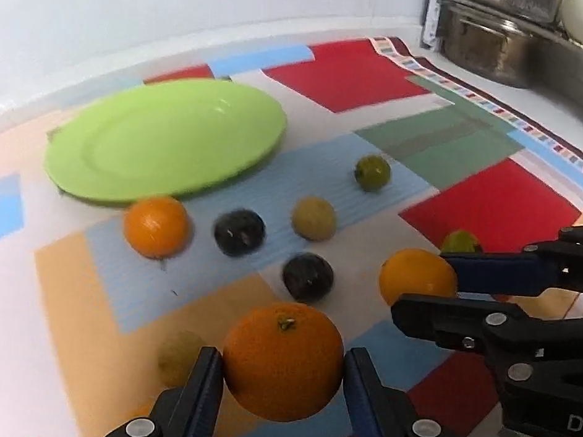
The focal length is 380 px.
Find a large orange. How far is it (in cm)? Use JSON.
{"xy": [281, 355], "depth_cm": 10.1}
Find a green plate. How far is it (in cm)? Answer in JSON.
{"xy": [171, 138], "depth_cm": 32.3}
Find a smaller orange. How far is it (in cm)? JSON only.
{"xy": [154, 224], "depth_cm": 20.6}
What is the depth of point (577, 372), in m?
0.07
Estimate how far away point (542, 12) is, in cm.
39.6
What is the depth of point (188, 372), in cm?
16.1
